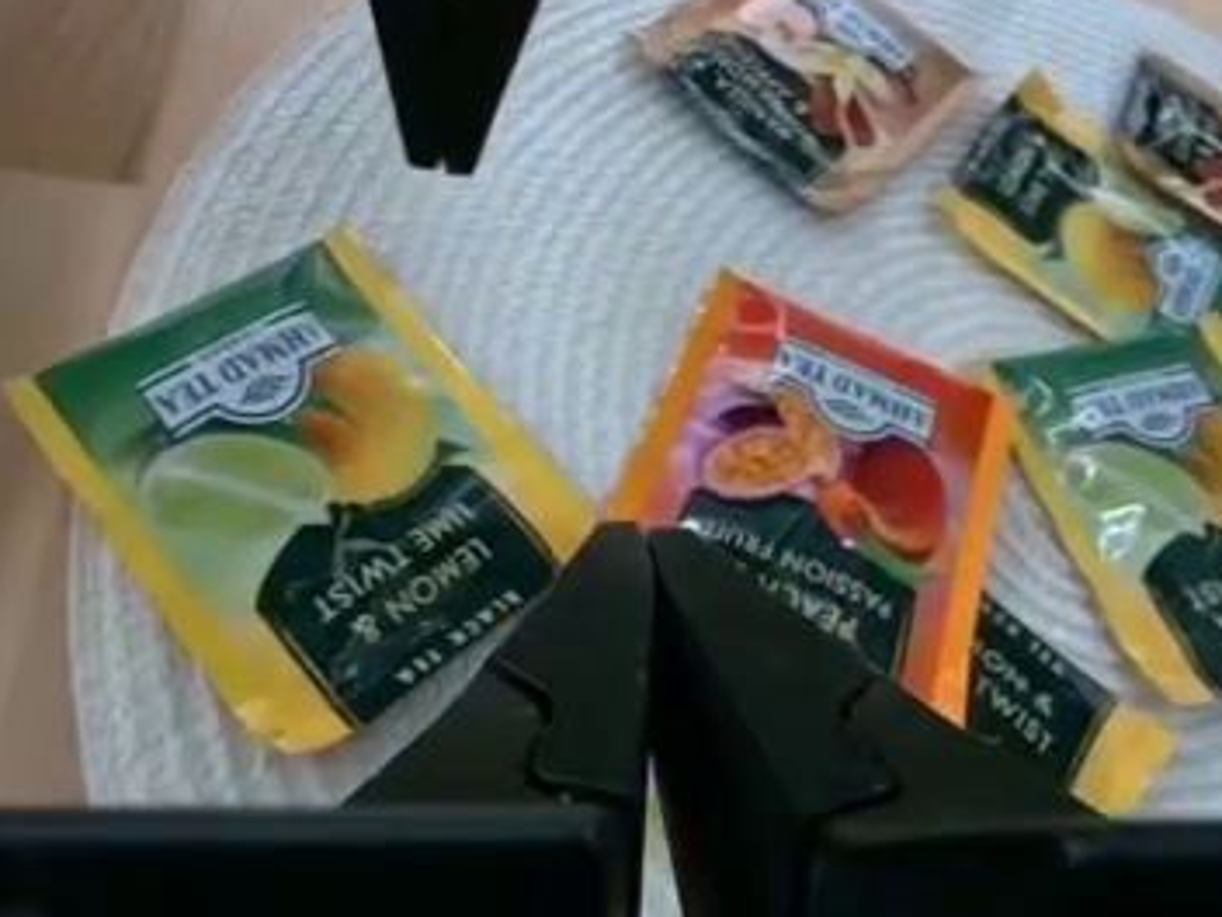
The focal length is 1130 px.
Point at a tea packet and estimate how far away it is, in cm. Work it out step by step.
Pixel: (817, 456)
Edge pixels: (659, 407), (984, 563)
Size in the image = sqrt((984 - 659)**2 + (563 - 407)**2) = 361 px
Actual size ~ 6.6 cm
Depth = focal length * actual size / size in the image = 1130 * 6.6 / 361 = 20.7 cm
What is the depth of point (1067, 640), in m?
0.205
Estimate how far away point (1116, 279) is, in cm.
25.7
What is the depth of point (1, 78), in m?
0.212
